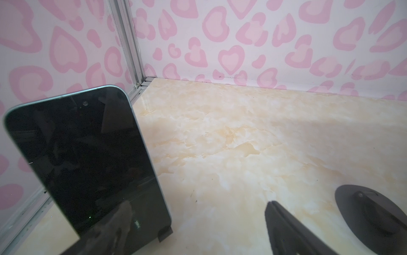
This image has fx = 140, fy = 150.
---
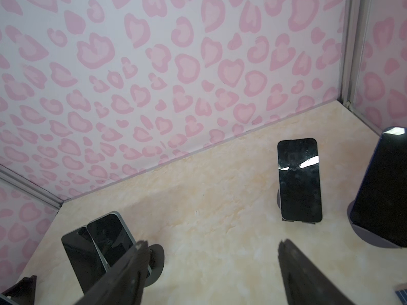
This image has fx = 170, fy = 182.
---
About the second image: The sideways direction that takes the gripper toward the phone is right.
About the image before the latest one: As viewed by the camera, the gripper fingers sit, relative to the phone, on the right.
